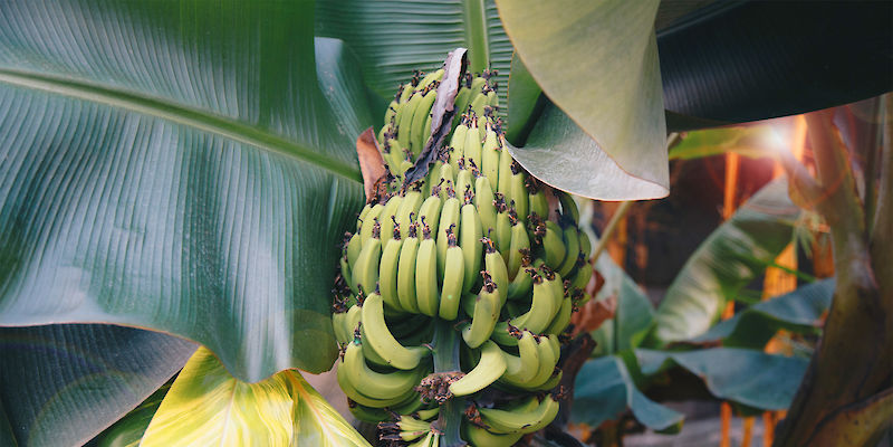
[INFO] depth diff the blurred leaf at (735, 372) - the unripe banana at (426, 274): 105.5 centimeters
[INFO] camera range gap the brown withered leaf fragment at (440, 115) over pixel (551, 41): 29.4 centimeters
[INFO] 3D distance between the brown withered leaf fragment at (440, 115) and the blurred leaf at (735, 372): 140.3 centimeters
